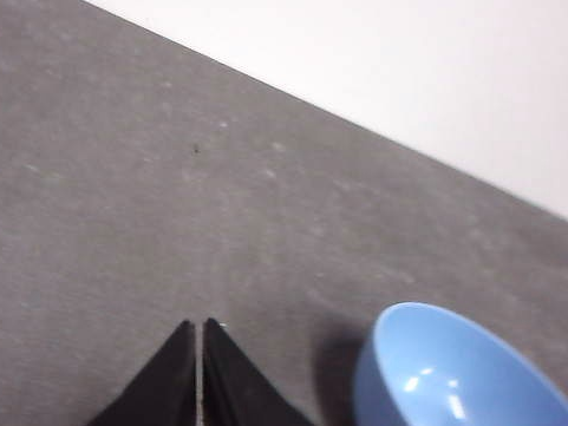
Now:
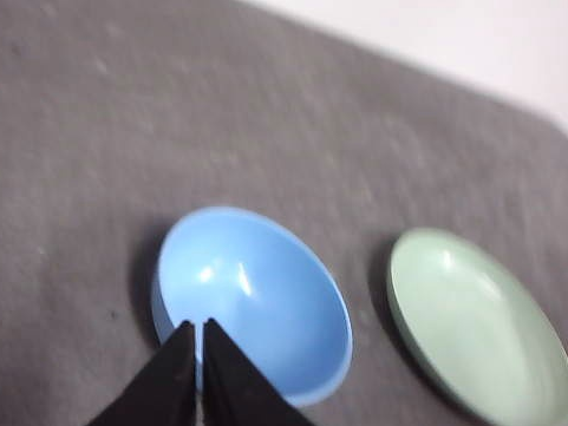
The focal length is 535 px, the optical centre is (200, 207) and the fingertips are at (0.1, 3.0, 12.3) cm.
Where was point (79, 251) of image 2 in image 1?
[261, 334]
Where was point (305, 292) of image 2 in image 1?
[538, 422]
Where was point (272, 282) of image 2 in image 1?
[492, 408]
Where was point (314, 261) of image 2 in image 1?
[544, 384]
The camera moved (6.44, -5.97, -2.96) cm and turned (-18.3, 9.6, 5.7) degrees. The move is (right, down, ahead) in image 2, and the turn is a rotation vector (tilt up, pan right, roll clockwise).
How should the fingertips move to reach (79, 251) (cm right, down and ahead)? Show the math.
Same point in image 1: (261, 334)
Lens distortion: small
Without the rotation = (261, 334) rotated by (18.3, -9.6, -5.7) degrees = (174, 158)
Shift in x = 174 − 79 = 95 px
Pixels from centre = 174 − 200 = -26 px
Depth = (focal length × move right − pixels from centre × move ahead) / shift = (535 × 6.44 − (-26) × (-2.96)) / 95 = (3445.4 − 76.96) / 95 = 3368.44 / 95 = 35.5 cm
Right of the camera = (x − centre x) × depth / focal length = (79 − 200) × 35.5 / 535 = -8.0 cm
Down from the camera = (y − centre y) × depth / focal length = (251 − 207) × 35.5 / 535 = 2.9 cm
From the fingertips = (right, down, depth) − fingertips = (-8.0, 2.9, 35.5) − (0.1, 3.0, 12.3) = (-8.1, -0.1, 23.2) cm
Between the fingers? no
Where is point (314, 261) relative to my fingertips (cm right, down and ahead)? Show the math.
Same point in image 1: (544, 384)
Lens distortion: small
Without the rotation = (544, 384) rotated by (18.3, -9.6, -5.7) degrees = (424, 174)
Shift in x = 424 − 314 = 110 px
Pixels from centre = 424 − 200 = 224 px
Depth = (focal length × move right − pixels from centre × move ahead) / shift = (535 × 6.44 − 224 × (-2.96)) / 110 = (3445.4 − (-663.04)) / 110 = 4108.44 / 110 = 37.3 cm
Right of the camera = (x − centre x) × depth / focal length = (314 − 200) × 37.3 / 535 = 7.9 cm
Down from the camera = (y − centre y) × depth / focal length = (261 − 207) × 37.3 / 535 = 3.8 cm
From the fingertips = (right, down, depth) − fingertips = (7.9, 3.8, 37.3) − (0.1, 3.0, 12.3) = (7.8, 0.8, 25.0) cm
Between the fingers? no
